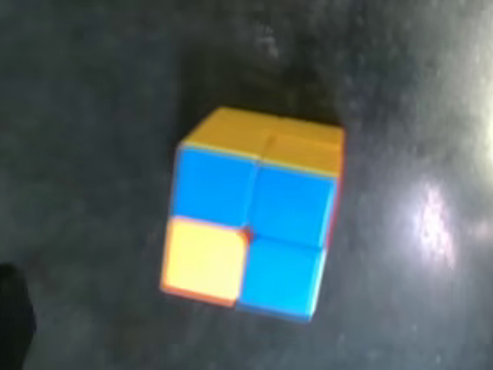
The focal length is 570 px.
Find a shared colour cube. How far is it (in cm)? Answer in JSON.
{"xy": [261, 162], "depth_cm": 17.7}
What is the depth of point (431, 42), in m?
0.212
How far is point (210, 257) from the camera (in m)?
0.184
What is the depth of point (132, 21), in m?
0.221
